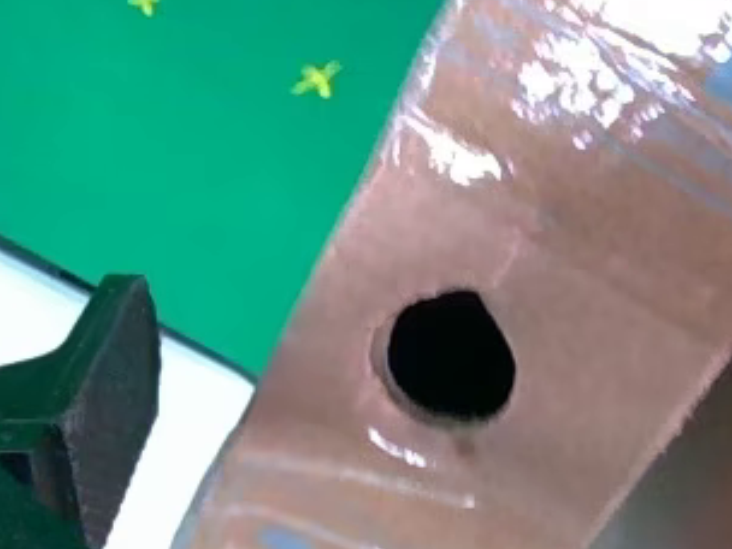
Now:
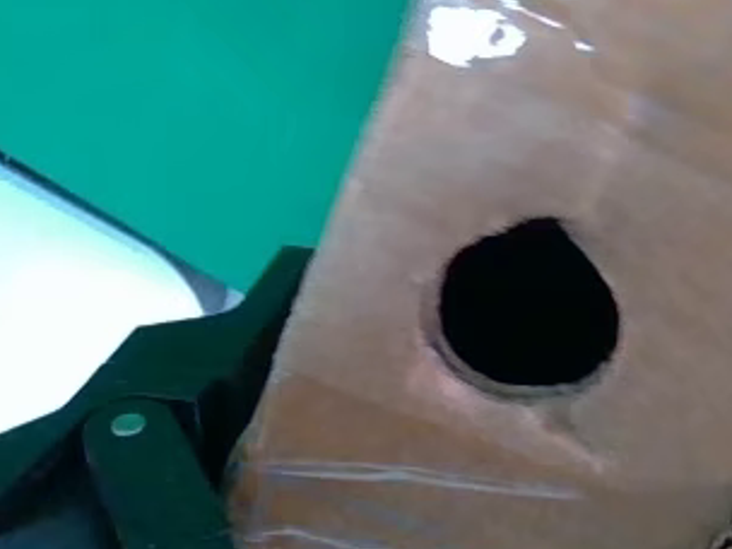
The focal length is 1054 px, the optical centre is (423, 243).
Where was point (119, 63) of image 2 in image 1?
[200, 204]
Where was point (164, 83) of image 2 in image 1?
[241, 220]
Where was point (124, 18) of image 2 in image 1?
[204, 164]
